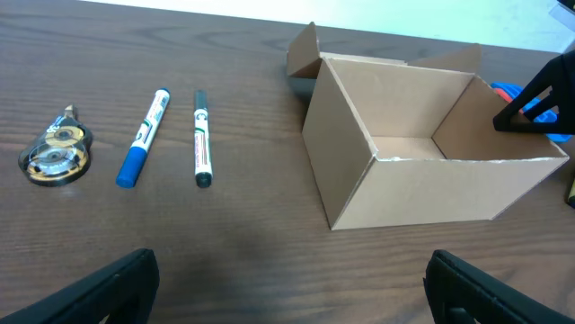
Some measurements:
<question>For someone looking through this camera's viewfinder, is the box at (x=416, y=165) on their left or right?</question>
<answer>Right</answer>
<question>For a narrow frame that holds only half the photo, left or right, which half should go in so the part of the box at (x=416, y=165) is included?</question>
<answer>Right</answer>
